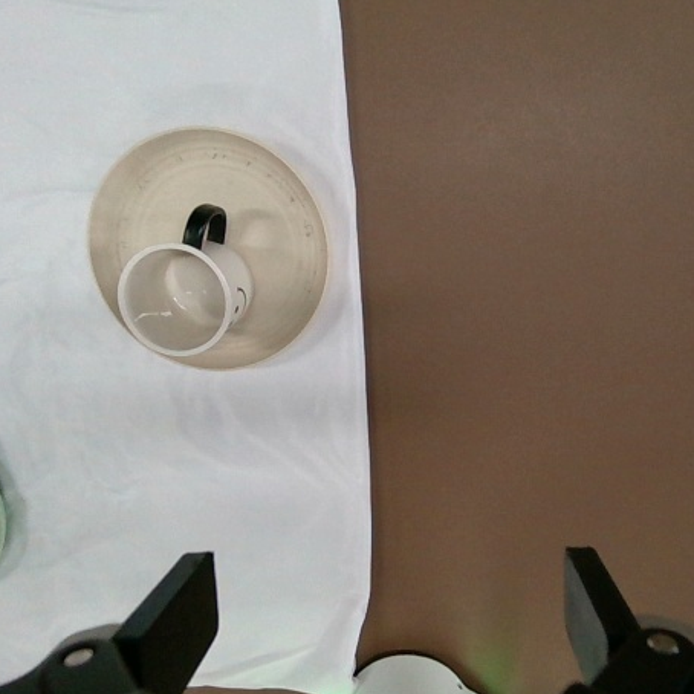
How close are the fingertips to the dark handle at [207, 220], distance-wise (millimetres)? 415
